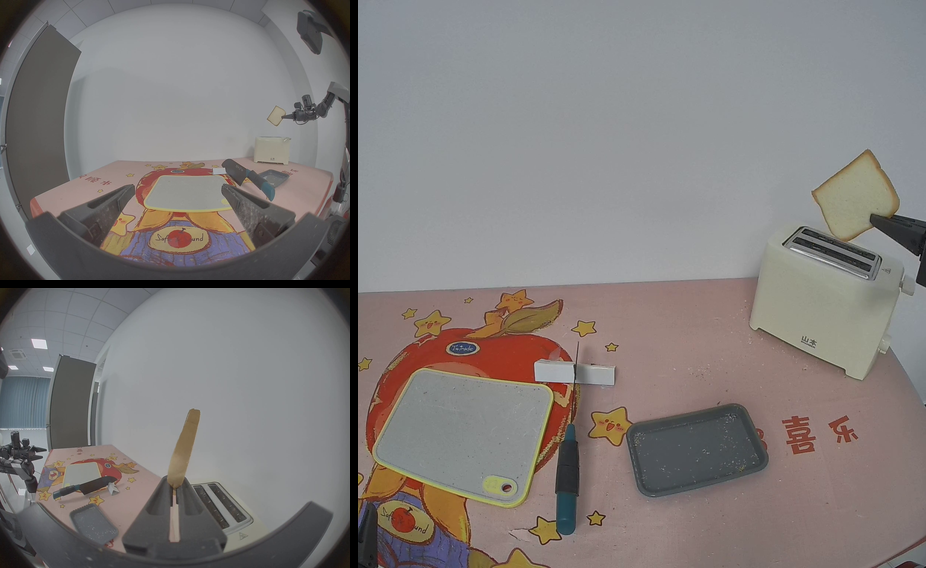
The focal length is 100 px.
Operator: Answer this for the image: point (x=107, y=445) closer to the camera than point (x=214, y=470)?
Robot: no
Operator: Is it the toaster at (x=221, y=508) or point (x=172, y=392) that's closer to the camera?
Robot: the toaster at (x=221, y=508)
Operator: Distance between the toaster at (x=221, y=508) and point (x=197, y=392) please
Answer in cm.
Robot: about 38.5 centimeters
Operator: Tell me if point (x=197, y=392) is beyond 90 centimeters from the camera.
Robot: no
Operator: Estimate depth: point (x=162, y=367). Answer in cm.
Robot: about 49.8 centimeters
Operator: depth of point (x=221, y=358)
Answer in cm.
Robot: about 31.4 centimeters
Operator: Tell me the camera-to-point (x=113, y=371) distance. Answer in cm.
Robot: about 97.2 centimeters
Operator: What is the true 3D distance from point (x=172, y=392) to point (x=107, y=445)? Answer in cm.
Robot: about 85.2 centimeters
